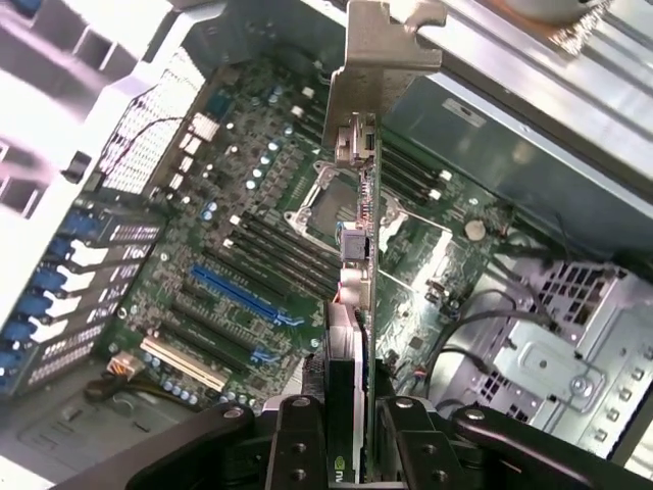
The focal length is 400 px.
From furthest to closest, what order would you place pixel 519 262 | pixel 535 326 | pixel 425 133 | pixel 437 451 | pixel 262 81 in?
1. pixel 519 262
2. pixel 262 81
3. pixel 425 133
4. pixel 535 326
5. pixel 437 451

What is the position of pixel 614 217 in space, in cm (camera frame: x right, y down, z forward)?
(20.3, -2.2, 27.9)

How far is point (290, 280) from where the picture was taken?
1.237 feet

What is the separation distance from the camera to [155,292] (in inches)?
15.00

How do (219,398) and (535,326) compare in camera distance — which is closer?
(535,326)

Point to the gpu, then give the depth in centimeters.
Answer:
(359, 306), 14.0 centimeters

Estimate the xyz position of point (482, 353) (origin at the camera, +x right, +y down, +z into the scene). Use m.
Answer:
(0.159, 0.105, 0.405)

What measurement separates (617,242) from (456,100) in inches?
7.76

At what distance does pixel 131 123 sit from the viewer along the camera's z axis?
264 millimetres

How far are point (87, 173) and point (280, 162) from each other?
181mm

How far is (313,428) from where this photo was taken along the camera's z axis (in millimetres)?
91

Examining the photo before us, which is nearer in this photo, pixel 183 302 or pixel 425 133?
pixel 425 133

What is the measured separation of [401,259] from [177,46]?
0.255 meters

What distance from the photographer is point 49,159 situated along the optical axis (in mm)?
386

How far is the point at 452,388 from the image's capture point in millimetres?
409

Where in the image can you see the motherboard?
[213,235]

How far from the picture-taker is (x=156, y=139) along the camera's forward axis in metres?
0.315

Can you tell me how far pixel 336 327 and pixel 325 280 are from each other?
0.249 meters

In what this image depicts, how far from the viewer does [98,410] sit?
1.046 feet
